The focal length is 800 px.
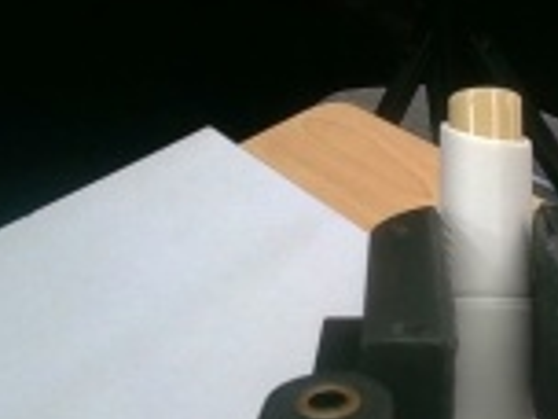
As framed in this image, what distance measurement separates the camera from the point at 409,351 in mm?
74

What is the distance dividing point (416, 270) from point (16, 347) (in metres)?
0.348

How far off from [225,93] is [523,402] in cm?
106.2

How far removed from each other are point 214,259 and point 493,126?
1.102 ft

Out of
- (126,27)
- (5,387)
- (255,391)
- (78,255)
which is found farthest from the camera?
(126,27)

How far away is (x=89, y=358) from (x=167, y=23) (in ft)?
2.383

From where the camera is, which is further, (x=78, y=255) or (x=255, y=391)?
(x=78, y=255)

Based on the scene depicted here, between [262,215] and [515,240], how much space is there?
1.158 feet

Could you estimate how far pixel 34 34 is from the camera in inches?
36.97

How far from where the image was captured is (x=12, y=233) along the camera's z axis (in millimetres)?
483

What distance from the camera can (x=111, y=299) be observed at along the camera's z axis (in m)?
0.416

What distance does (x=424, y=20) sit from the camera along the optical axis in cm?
135.0

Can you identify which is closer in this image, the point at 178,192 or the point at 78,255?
the point at 78,255

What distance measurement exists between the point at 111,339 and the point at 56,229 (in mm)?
110

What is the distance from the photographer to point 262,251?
16.53 inches

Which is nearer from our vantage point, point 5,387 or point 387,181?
point 5,387

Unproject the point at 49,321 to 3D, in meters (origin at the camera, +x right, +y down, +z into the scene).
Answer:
(-0.110, 0.055, 0.413)

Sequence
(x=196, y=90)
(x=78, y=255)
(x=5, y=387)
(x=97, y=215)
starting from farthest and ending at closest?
(x=196, y=90) > (x=97, y=215) > (x=78, y=255) > (x=5, y=387)

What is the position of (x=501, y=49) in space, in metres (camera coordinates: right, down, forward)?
(0.377, -0.272, 1.320)

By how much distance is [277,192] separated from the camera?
0.460 metres

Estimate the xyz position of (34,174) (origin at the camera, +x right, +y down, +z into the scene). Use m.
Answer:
(-0.278, -0.040, 0.991)

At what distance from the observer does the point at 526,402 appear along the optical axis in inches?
3.80

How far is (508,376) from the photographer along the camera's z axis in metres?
0.095
